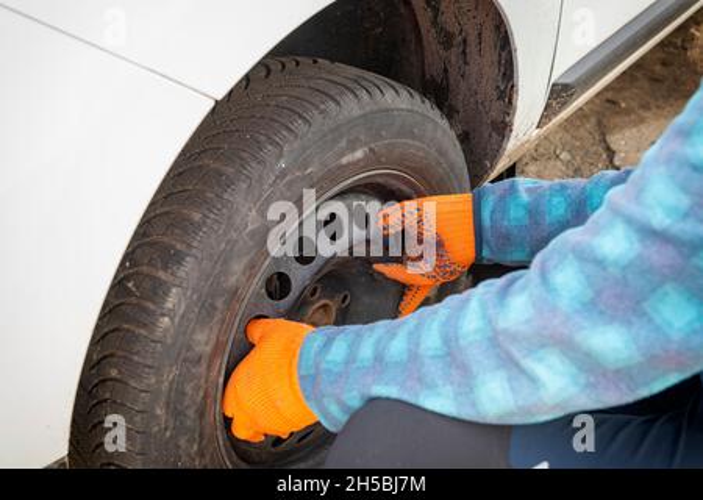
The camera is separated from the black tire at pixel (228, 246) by 1.2 metres.
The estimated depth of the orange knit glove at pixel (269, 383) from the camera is 1.3 metres.
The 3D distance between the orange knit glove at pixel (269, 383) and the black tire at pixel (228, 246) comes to 0.2 metres.
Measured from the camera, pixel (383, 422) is 1.2 metres away.
